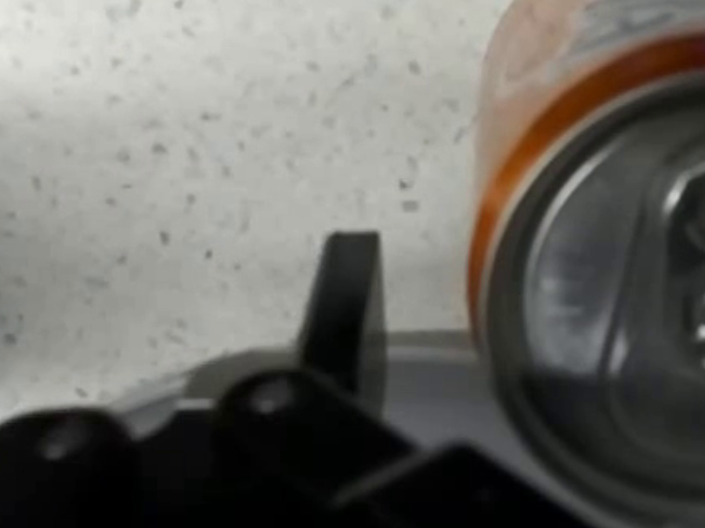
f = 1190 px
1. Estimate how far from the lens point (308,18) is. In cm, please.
22.4 cm.
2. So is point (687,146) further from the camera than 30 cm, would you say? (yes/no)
No.
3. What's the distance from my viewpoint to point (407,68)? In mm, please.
225 mm.
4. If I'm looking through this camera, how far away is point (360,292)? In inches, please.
5.5 in.
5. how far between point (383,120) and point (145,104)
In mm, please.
46 mm.
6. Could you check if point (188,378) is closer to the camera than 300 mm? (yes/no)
Yes.
